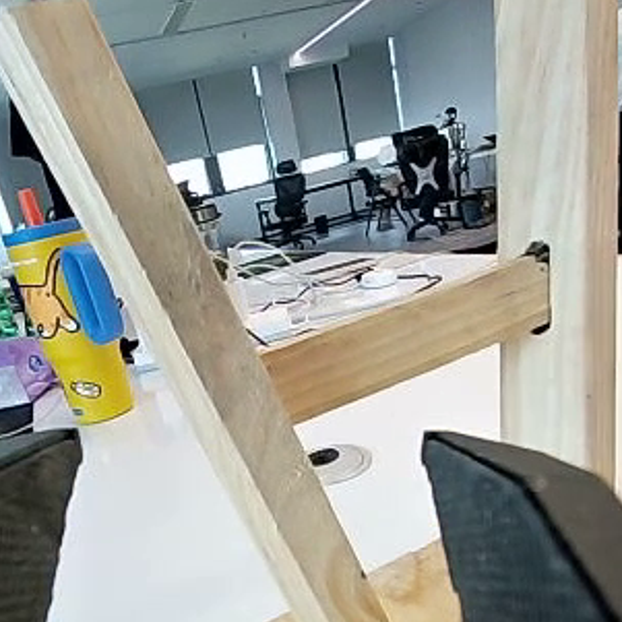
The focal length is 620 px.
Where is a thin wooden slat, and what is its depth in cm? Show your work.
Location: (333, 366)
Edge pixels: (401, 303), (425, 371)
Size in the image = sqrt((425 - 401)^2 + (371 - 303)^2) = 72 px
Real size ≈ 2.3 cm
Distance from the camera = focal length * real size / size in the image = 620 * 2.3 / 72 = 19.8 cm
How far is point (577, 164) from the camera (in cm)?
19.8
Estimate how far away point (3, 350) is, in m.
0.824
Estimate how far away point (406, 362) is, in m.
0.195
